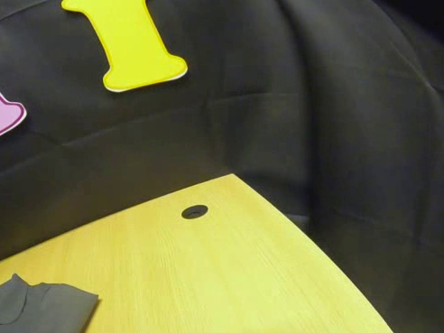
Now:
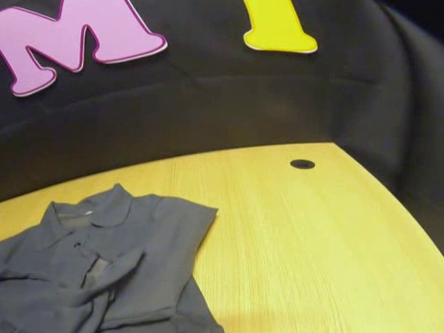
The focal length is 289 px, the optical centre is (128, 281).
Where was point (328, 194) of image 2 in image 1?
[218, 245]
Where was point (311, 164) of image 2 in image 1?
[204, 209]
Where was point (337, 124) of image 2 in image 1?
[232, 150]
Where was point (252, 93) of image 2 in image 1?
[127, 146]
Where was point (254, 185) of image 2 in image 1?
[140, 251]
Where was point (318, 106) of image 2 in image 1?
[203, 140]
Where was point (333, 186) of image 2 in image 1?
[224, 233]
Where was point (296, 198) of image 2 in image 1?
[182, 259]
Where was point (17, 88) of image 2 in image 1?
out of view
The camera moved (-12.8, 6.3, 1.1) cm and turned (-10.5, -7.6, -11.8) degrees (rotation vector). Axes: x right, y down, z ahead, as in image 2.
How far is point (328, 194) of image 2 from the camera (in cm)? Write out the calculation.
In image 1: (218, 245)
Lens distortion: too large to triangulate
Depth: about 39.4 cm
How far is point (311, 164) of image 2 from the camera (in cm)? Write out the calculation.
In image 1: (204, 209)
Lens distortion: too large to triangulate
Depth: about 47.7 cm
